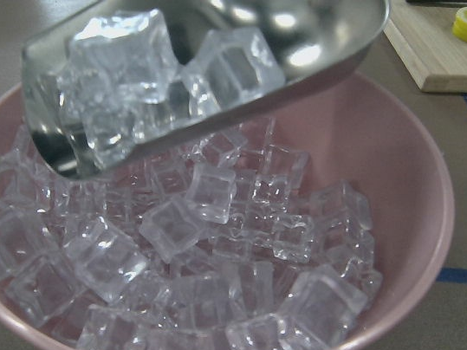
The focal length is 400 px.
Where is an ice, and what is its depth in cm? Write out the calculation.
Pixel: (178, 220)
Opposite edges: (154, 207), (189, 247)
Span in pixels = sqrt((189 - 154)**2 + (247 - 207)**2) = 53 px
Physical span ~ 2.7 cm
Distance = focal length * physical span / span in pixels = 400 * 2.7 / 53 = 20.4 cm
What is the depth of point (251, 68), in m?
0.137
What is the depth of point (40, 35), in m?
0.155
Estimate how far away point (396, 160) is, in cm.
19.6
